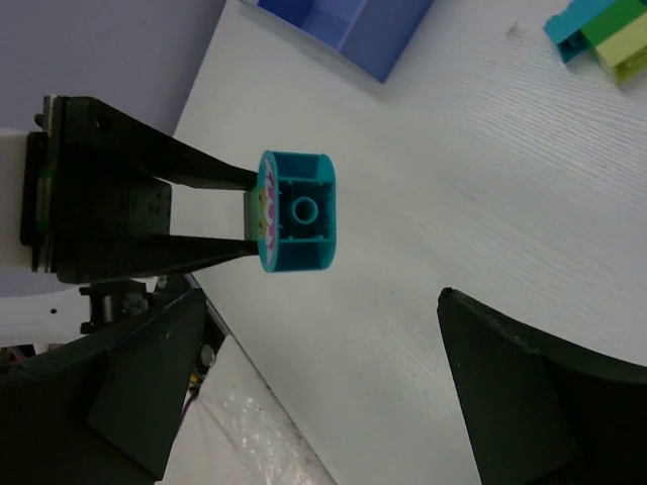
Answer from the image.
Question: What is the depth gap between the gripper fingertips and the green lego located at (612, 25), along the approach direction only?
a: 193 mm
b: 370 mm
Answer: a

Question: In this wrist-cam shot, is the green lego located at (612, 25) on the left or the right side of the fingers?
a: left
b: right
Answer: b

